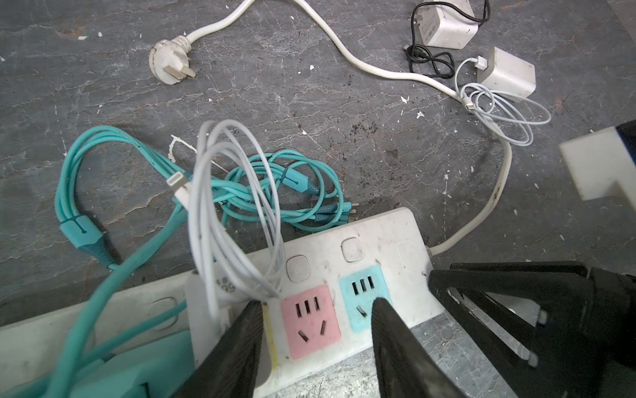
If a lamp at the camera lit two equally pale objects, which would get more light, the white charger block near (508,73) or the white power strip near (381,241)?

The white power strip.

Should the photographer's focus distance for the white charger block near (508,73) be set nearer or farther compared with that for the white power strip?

Farther.

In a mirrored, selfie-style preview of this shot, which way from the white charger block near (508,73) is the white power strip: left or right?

Right.

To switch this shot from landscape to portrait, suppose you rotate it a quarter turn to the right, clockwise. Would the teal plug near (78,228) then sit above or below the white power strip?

Above.

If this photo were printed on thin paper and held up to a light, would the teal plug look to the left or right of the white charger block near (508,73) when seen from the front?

Left.

